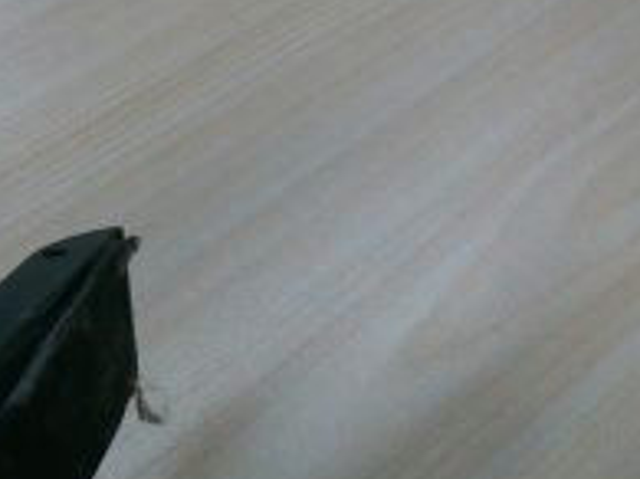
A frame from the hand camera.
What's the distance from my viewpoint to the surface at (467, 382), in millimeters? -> 130 mm
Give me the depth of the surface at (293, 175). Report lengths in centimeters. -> 15.2 cm
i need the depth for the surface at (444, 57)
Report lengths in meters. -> 0.168 m
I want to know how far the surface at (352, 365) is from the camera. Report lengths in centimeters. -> 13.2 cm
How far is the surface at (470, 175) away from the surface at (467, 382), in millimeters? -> 46 mm
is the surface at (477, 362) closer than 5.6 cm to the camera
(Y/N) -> N
